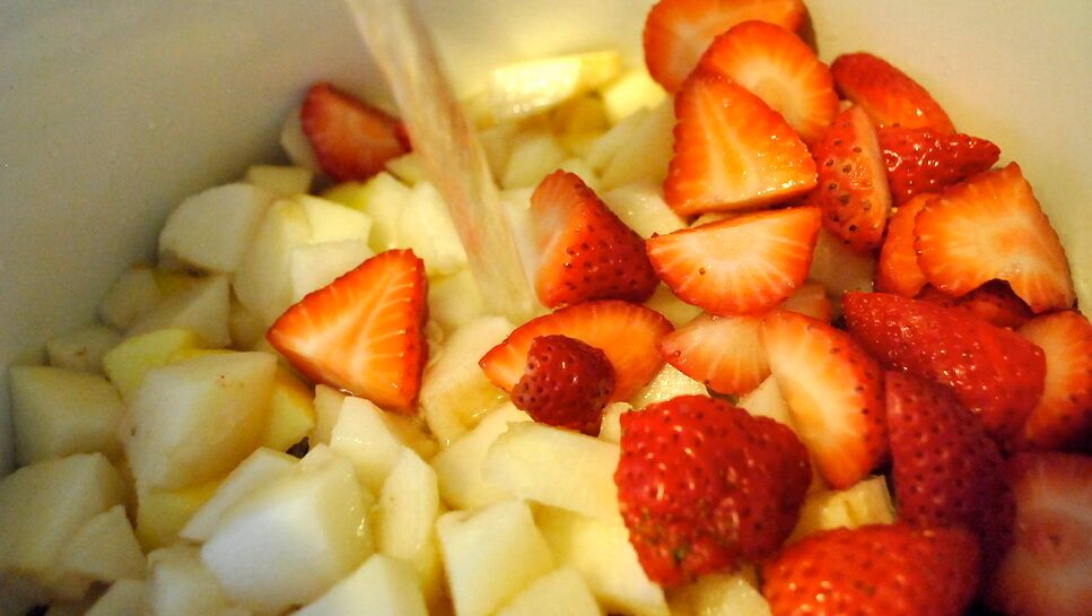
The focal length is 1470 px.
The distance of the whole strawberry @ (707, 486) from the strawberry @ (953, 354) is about 5 cm.
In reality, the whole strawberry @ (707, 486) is 3 cm wide.
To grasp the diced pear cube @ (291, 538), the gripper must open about 2 cm.
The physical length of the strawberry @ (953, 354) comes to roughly 3 cm.
